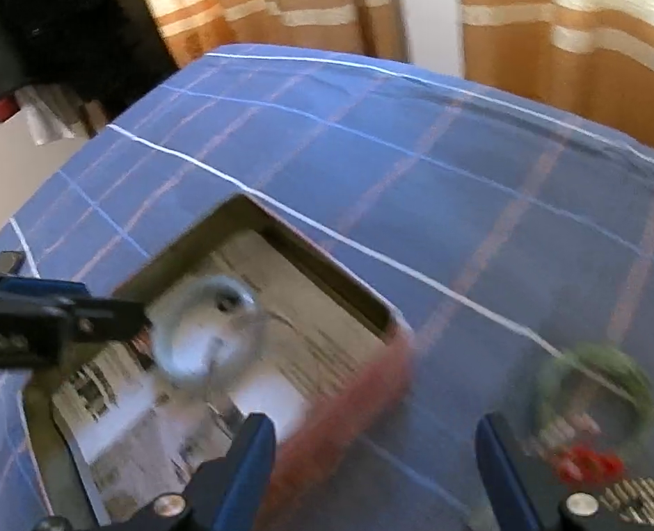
Guess how far point (3,340) is from the lens. In centimeters, please. Roughly is fine. -> 10
Estimate depth: point (465,21). In centimeters, please. Roughly is fine. -> 58
Is point (642,388) set back farther from the camera than point (172,485)? -> No
depth from camera for point (133,365)
In centimeters, please. Roughly is fine. -> 25
If I'm looking through this camera, how far away is point (257,1), in centimeters? Roughly is fine. -> 87
Could you estimate how far point (519,105) is from the camera, in centimeters? Roughly is fine. -> 31
Report the point-to-point distance between point (519,105) and point (172,485). In centimeters, please. Roughly is fine. -> 37
Point (465,21) and point (642,388): distance, in centimeters? Roughly is fine. -> 63
